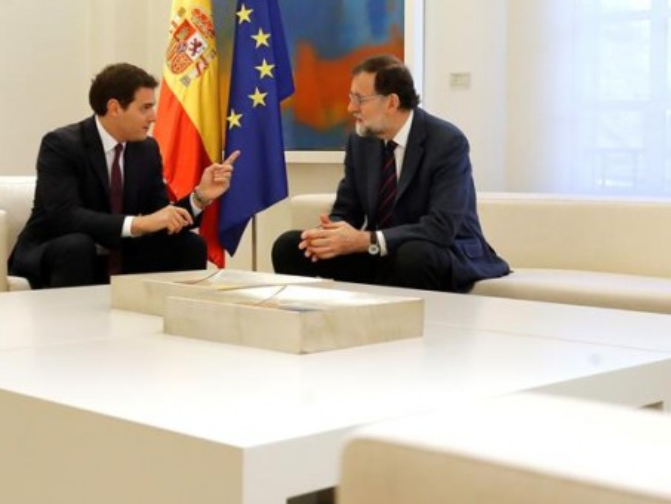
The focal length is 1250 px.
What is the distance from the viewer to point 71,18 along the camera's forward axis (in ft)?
24.8

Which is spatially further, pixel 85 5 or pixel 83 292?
pixel 85 5

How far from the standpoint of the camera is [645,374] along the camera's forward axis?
6.32 feet

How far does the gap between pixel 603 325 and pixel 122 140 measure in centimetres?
243

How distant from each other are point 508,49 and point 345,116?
3.27ft

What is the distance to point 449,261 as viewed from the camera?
13.5ft

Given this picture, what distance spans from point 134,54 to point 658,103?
3373mm

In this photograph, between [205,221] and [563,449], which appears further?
[205,221]

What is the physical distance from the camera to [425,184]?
13.9 ft

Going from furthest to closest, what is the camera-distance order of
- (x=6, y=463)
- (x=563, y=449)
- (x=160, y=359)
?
1. (x=160, y=359)
2. (x=6, y=463)
3. (x=563, y=449)

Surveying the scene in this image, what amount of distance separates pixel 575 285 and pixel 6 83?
4360mm

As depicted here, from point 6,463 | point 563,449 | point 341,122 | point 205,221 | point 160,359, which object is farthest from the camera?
point 341,122

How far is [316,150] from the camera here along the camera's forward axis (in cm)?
670

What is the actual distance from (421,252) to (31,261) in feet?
4.34

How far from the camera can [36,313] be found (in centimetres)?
254

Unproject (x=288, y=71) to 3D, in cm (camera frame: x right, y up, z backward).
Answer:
(-21, 78, -541)

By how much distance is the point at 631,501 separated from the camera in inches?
20.6

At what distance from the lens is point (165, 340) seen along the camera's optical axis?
2149 millimetres

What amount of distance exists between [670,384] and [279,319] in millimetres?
630

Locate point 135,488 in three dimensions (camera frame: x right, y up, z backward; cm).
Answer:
(-23, -27, -140)

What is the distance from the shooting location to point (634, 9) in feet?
18.2

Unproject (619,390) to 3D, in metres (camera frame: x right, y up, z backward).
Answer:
(0.42, -0.21, -1.86)

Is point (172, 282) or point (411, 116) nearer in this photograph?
point (172, 282)
